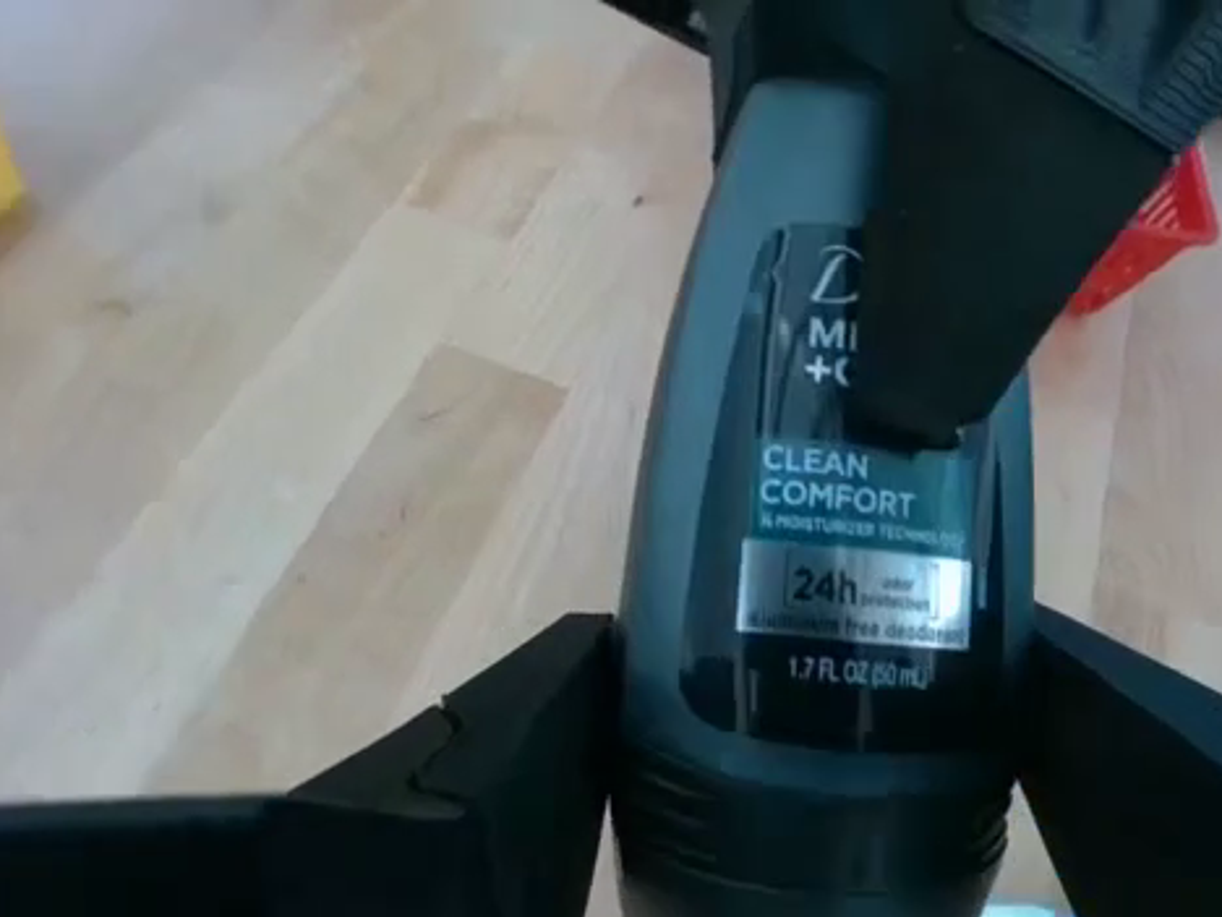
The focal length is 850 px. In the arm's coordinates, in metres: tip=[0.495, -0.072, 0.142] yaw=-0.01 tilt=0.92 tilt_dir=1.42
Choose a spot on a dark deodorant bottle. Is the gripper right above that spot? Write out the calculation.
Dark deodorant bottle: pixel (857, 563)
Spot straight below the gripper: (805, 626)
Gap right in the picture ≈ -0.002 m
Gap up in the picture ≈ -0.005 m, after correcting for the viewing angle (in raw pixels, the point is above the landing spot)
Picture right, in the arm's axes = (cos(yaw), sin(yaw)) = (cos(-0.01), sin(-0.01)) = (1.000, -0.010)
Picture up, in the arm's axes = (-sin(yaw), cos(yaw)) = (0.010, 1.000)
Move = gap right × picture right + gap up × picture up = -0.002 × (1.000, -0.010) + (-0.005) × (0.010, 1.000) = (-0.002, -0.005) m
Goal = tip + move = (0.495, -0.072) + (-0.002, -0.005) = (0.493, -0.077) m
Distance to move = √((-0.002)² + (-0.005)²) = 0.005 m
Lined up (within 0.02 m)? 0.005 < 0.02, so yes
